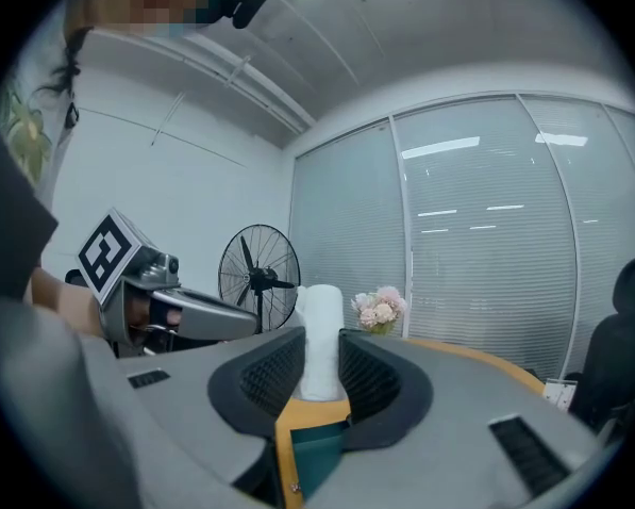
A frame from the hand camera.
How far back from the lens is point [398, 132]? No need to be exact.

1032 mm

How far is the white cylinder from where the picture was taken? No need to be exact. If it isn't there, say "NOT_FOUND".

106 mm

